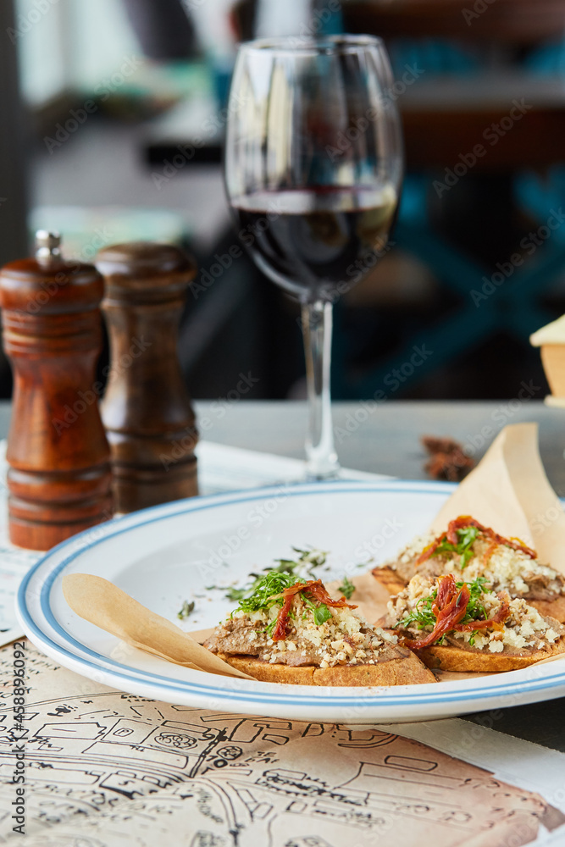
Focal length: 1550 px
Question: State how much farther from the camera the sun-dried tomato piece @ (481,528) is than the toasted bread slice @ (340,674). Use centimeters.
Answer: 9.2 cm.

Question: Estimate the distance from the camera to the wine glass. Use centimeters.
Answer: 80.3 cm.

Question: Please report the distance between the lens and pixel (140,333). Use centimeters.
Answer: 81.1 cm.

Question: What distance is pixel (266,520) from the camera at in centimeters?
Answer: 75.9 cm.

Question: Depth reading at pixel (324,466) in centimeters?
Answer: 83.9 cm.

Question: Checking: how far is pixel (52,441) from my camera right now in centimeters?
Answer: 75.5 cm.

